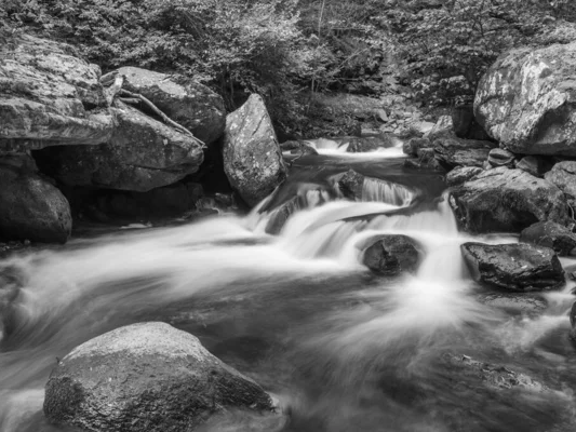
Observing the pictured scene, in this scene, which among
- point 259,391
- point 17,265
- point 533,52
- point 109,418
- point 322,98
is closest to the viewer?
point 109,418

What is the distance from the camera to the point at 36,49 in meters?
7.67

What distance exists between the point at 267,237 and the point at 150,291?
2846mm

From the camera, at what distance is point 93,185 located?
9020 mm

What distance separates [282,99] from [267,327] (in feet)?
31.1

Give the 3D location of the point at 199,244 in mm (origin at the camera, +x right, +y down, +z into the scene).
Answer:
(-1531, 495, 8767)

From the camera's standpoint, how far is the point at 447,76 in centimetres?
1136

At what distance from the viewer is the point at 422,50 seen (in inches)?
463

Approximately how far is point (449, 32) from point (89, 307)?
886 centimetres

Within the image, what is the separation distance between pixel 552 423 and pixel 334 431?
1703 mm

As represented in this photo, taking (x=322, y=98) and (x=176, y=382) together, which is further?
(x=322, y=98)

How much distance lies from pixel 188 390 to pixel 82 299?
354cm

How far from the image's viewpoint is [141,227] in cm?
953

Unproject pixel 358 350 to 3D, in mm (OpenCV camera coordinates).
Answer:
(742, 1423, 5412)

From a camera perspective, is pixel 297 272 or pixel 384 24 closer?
pixel 297 272

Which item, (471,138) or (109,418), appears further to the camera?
(471,138)

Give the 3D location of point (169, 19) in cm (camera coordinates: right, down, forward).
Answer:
(-286, -471, 1218)

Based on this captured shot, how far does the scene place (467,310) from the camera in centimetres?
613

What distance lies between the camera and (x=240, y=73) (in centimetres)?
1287

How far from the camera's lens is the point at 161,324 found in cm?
418

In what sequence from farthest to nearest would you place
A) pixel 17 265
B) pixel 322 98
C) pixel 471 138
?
pixel 322 98 → pixel 471 138 → pixel 17 265

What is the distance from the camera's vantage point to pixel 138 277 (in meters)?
7.30

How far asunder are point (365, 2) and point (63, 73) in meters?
15.3
